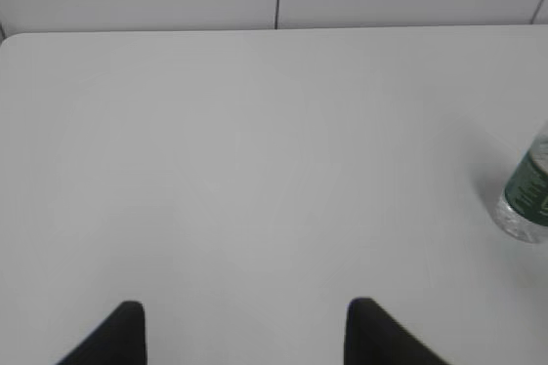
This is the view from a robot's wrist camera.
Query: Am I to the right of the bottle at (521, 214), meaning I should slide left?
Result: no
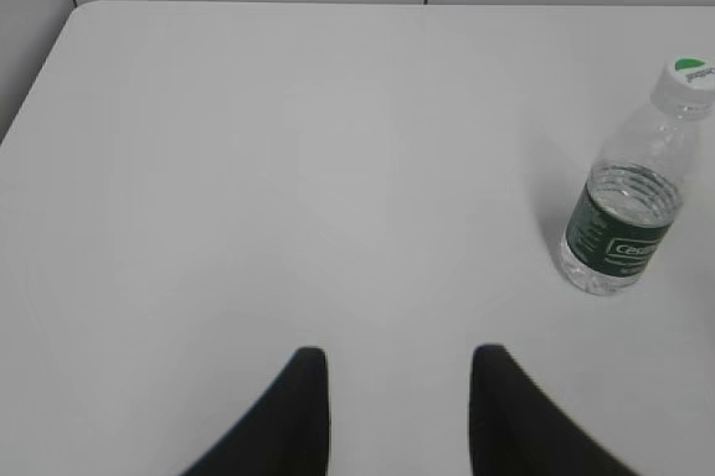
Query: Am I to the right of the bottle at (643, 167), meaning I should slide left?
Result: no
